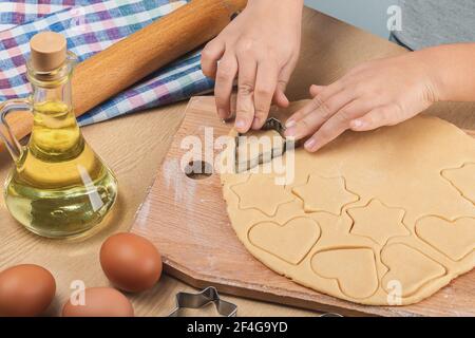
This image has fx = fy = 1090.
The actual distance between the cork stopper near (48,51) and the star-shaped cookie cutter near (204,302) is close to 249 mm.
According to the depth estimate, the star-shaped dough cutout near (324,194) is 994 mm from the camera.
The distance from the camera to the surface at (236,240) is 966 mm.
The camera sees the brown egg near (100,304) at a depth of 864 mm.
